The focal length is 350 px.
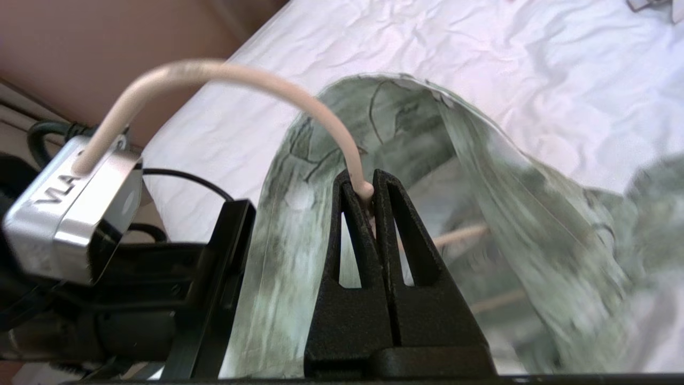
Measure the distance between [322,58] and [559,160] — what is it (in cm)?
47.6

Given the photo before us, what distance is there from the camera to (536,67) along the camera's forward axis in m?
0.550

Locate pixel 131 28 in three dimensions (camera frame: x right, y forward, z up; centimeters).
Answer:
(-85.8, 138.3, 67.0)

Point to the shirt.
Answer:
[427,139]

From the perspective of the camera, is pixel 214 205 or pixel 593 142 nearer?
pixel 593 142

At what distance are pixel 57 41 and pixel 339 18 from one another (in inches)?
44.80

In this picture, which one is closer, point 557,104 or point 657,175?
point 657,175

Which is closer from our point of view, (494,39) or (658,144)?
(658,144)

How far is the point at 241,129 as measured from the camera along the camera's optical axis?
71.8 cm

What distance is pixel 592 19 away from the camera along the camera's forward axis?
545 millimetres

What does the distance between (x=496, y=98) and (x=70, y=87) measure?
1.579 metres

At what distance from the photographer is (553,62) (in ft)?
1.779

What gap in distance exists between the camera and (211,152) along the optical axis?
0.726 meters

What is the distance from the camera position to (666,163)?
17.22 inches

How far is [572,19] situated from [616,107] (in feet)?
0.583

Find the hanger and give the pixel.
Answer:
(224, 68)

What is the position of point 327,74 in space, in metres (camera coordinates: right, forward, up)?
(-0.032, 0.691, 0.239)

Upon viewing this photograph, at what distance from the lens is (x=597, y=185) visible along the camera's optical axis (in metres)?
0.460

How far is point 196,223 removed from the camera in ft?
2.187
